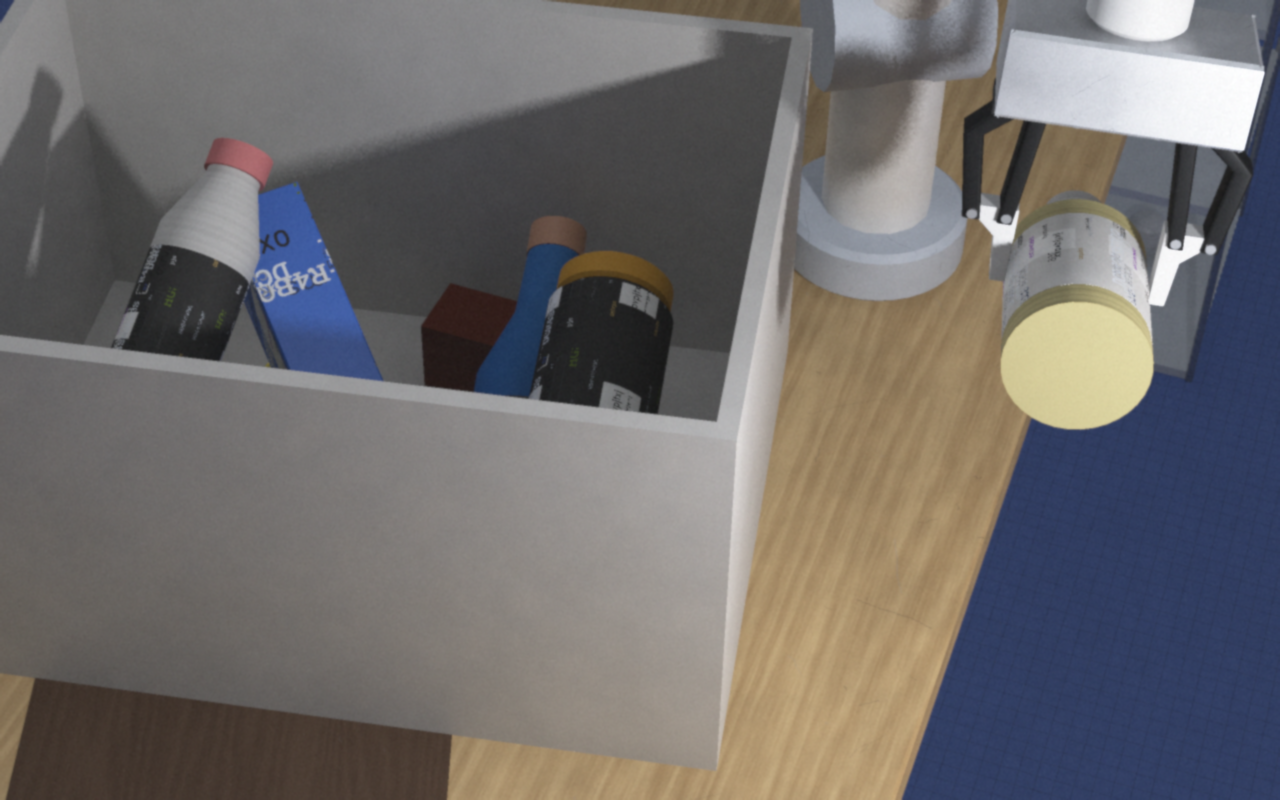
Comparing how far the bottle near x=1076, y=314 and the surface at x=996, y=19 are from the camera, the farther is the surface at x=996, y=19.
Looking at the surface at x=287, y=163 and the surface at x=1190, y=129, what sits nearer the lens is the surface at x=1190, y=129.
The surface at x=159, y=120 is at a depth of 1.30 m.
